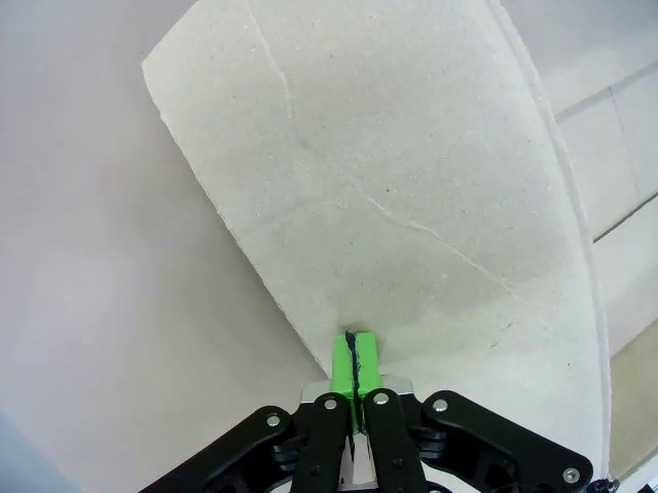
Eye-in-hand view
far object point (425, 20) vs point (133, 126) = Point (133, 126)
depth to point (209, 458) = 8.2 cm
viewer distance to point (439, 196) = 11.7 cm
